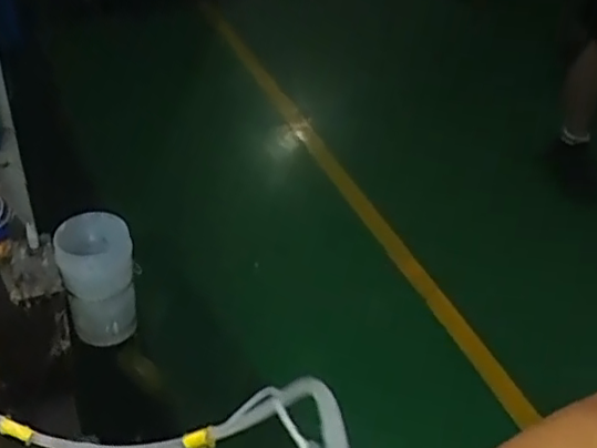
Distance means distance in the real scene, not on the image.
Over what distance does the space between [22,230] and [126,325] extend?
14.5 centimetres

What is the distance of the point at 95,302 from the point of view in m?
0.694

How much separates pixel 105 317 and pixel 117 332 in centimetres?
2.3

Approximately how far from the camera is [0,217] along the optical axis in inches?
22.57

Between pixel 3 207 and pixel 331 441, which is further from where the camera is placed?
pixel 3 207

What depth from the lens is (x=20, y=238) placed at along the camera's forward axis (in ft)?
2.200

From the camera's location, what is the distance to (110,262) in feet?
2.254

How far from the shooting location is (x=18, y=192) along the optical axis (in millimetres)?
729

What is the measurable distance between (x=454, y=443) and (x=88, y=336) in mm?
1326

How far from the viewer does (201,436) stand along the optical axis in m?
0.387

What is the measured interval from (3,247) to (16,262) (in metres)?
0.081

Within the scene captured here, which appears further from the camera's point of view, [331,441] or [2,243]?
[2,243]

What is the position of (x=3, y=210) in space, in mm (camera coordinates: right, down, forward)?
(-249, -12, 572)

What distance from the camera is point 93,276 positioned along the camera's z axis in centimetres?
68.0

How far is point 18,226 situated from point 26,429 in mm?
311

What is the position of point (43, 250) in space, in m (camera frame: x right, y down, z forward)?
(-0.255, 0.026, 0.680)

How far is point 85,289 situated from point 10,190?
148 millimetres

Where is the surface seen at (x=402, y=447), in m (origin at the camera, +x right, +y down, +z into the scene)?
(0.270, 0.579, 1.769)

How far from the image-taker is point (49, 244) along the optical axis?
2.243 feet

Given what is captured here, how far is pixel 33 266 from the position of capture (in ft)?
2.200
